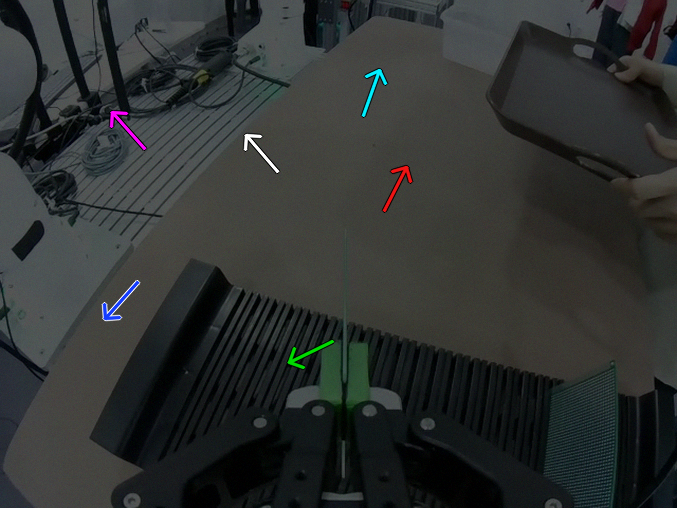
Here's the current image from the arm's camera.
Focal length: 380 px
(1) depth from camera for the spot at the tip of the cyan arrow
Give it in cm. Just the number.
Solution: 65.1
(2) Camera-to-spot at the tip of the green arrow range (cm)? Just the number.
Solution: 29.7
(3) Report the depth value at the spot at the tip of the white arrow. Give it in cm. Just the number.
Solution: 51.0
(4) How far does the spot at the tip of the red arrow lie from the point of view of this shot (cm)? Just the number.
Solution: 47.7
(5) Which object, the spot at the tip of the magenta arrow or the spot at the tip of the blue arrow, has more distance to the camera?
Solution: spot at the tip of the magenta arrow
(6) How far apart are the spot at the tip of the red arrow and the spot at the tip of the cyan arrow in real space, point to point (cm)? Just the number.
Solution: 29.6
